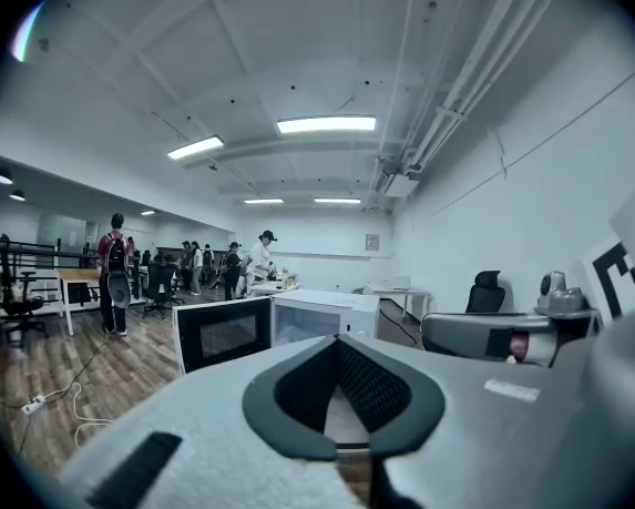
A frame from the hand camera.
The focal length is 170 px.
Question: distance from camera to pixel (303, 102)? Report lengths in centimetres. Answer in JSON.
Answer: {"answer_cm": 221.9}

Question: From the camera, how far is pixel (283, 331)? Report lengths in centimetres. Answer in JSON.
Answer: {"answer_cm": 74.4}

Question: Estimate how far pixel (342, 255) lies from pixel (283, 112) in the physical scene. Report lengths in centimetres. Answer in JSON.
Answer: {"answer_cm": 430.3}

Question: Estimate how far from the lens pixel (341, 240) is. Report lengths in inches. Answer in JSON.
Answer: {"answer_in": 220.5}

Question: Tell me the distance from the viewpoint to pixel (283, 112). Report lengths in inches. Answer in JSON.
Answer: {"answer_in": 95.9}

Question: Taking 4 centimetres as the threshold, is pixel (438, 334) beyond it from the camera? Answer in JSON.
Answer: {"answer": true}

